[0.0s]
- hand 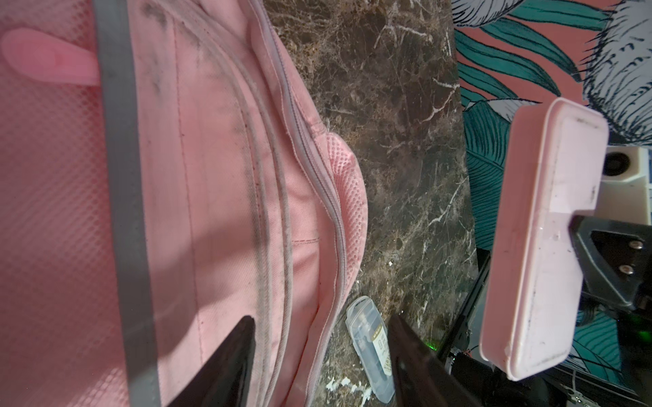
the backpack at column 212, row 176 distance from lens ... 10.3cm
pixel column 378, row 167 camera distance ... 28.6cm
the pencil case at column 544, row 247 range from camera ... 16.9cm
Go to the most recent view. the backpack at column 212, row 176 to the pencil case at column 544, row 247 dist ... 22.8cm
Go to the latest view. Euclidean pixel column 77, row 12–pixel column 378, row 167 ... 26.2cm
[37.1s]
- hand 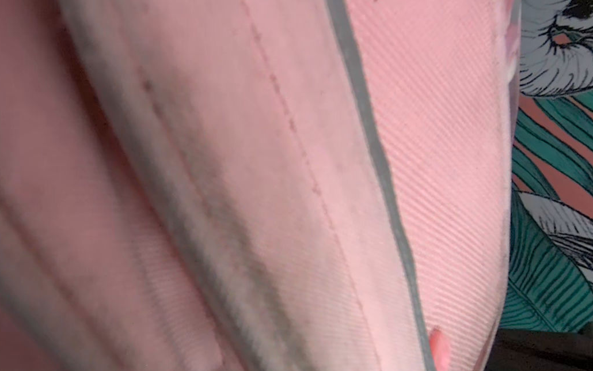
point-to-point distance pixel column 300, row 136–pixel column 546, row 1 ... 79.2cm
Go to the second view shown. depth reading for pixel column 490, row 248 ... 17.0cm
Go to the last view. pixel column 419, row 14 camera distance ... 10.3cm
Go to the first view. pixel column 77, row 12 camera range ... 7.5cm
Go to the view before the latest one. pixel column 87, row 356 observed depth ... 7.7cm
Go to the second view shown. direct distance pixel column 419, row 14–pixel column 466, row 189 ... 5.7cm
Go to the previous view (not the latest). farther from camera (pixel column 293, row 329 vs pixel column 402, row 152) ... pixel column 402, row 152
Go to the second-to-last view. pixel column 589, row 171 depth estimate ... 17.8cm
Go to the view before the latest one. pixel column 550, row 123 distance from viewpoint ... 16.1cm
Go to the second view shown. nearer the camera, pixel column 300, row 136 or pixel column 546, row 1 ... pixel column 300, row 136
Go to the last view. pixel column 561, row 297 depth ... 67.8cm
